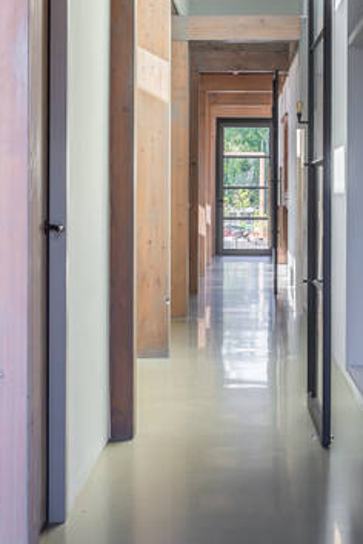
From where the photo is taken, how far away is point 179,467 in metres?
3.93

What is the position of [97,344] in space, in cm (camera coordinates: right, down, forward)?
(-37, 32, 403)

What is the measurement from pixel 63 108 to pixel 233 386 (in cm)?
269

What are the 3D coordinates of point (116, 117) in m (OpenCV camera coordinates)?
(-0.31, -0.74, 4.27)

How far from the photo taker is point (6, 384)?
227 centimetres

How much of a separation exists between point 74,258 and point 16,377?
1.26m

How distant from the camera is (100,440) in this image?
4138mm

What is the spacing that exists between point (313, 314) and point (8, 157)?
2676 millimetres

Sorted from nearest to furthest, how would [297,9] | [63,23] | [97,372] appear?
1. [63,23]
2. [97,372]
3. [297,9]

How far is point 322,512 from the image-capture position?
3.35 m

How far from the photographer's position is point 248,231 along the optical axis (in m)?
17.1

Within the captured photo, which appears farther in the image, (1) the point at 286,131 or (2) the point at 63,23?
(1) the point at 286,131

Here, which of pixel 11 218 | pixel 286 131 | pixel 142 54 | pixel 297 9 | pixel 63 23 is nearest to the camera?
pixel 11 218

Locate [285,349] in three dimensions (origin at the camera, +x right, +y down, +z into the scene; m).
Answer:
(0.79, 0.59, 6.74)

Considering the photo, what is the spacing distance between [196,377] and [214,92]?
32.4 ft

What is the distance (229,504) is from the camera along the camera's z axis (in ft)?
11.3

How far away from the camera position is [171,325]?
7945mm

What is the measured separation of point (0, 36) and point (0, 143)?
0.88 ft

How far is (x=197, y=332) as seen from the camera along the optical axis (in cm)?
752

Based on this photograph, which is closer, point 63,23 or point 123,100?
point 63,23

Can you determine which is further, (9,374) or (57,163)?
(57,163)

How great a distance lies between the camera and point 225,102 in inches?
637

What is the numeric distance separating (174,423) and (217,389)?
0.82 m
